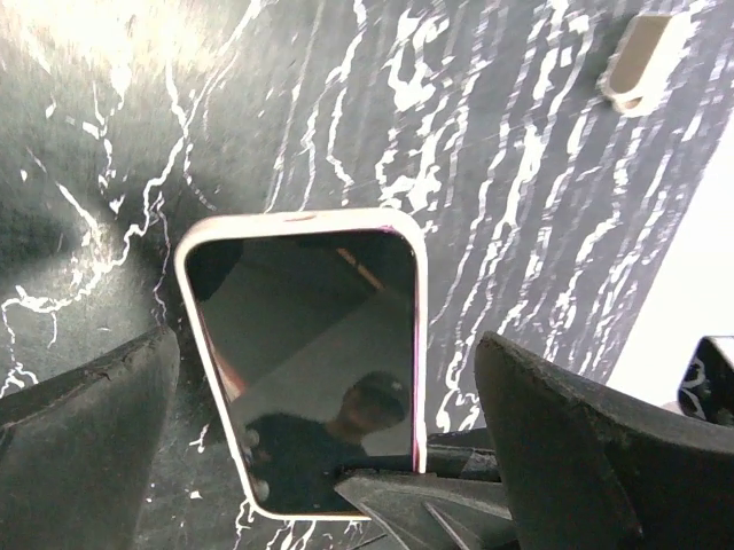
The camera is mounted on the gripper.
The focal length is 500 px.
In three-dimensional space, how far apart are point (x=584, y=487) and point (x=725, y=206)? -> Somewhere around 678 millimeters.
Given point (x=584, y=487) and point (x=83, y=257), return the one closer to the camera. -> Point (x=584, y=487) is closest.
camera to point (x=725, y=206) distance pls -> The camera is 625 millimeters from point (x=725, y=206).
How far are point (x=727, y=174) and point (x=539, y=205) from each other? -> About 404 millimeters apart.
Which is at less depth: point (x=727, y=174) or point (x=396, y=149)? -> I'd say point (x=396, y=149).
